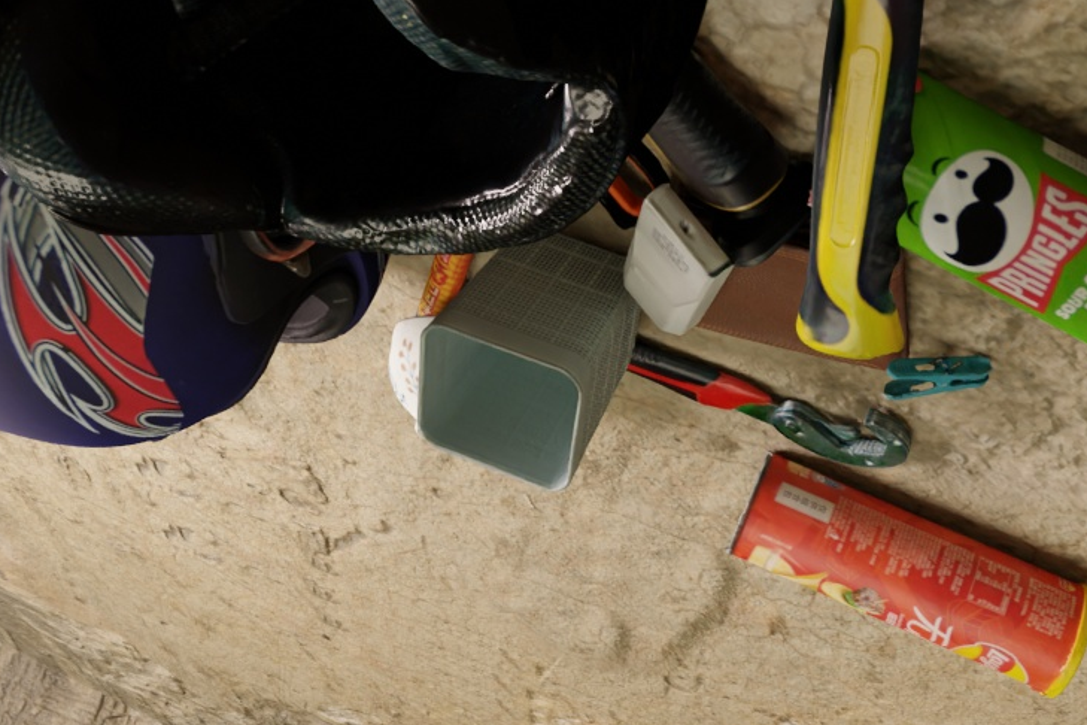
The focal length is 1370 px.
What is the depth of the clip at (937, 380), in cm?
70.4
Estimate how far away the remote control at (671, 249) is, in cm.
65.7
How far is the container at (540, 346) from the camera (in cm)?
74.1
